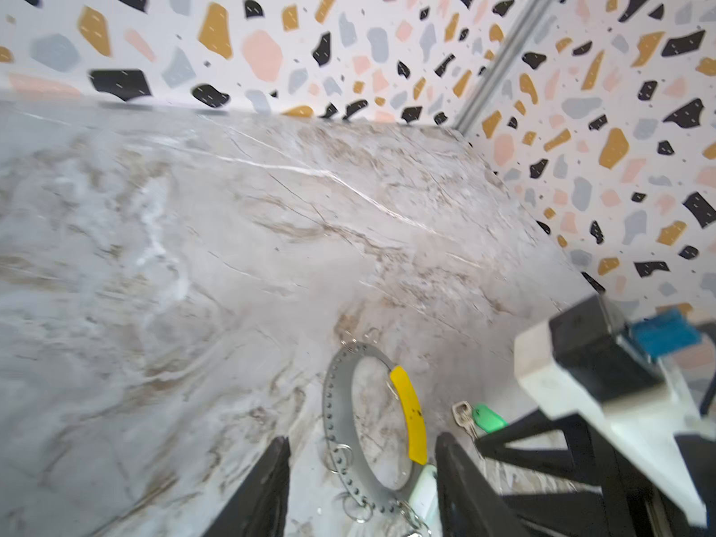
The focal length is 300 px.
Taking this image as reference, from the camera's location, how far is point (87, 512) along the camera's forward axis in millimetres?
170

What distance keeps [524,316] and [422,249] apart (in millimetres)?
174

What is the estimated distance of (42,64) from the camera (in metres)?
0.329

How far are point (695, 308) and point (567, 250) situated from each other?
8.21 inches

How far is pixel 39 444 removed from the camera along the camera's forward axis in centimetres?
18.0

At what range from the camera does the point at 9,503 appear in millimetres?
162

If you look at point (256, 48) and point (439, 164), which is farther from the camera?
point (439, 164)

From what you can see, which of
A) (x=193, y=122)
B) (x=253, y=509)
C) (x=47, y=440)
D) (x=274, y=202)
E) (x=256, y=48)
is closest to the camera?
(x=253, y=509)

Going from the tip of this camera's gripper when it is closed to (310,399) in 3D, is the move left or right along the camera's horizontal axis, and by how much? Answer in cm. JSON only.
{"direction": "left", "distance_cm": 4.0}

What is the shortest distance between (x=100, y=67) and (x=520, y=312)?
598 mm

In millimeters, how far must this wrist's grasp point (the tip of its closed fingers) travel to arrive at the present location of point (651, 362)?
121

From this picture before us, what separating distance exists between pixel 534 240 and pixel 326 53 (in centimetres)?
46.8

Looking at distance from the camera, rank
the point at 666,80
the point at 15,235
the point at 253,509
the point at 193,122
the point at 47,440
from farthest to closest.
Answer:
1. the point at 666,80
2. the point at 193,122
3. the point at 15,235
4. the point at 47,440
5. the point at 253,509

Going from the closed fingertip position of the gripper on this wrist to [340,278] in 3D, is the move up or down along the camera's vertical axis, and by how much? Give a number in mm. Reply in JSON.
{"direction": "up", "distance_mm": 44}

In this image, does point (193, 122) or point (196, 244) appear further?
point (193, 122)

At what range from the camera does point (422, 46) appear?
0.550 m

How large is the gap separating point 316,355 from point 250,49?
39.4 cm

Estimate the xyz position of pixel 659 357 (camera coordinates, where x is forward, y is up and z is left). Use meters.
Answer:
(0.119, -0.034, -0.122)

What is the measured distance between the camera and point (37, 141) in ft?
0.969

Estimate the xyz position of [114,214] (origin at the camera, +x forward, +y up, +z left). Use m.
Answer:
(0.281, 0.046, 0.225)

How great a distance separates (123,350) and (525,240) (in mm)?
592

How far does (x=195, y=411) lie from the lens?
219 millimetres

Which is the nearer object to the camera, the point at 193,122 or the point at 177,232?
the point at 177,232

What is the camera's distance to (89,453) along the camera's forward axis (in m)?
0.185

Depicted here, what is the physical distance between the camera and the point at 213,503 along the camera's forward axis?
0.193 metres

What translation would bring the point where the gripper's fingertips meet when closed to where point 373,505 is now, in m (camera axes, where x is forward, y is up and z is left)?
(0.135, -0.117, -0.013)

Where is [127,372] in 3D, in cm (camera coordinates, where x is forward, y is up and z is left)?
(21.6, -7.1, 16.8)
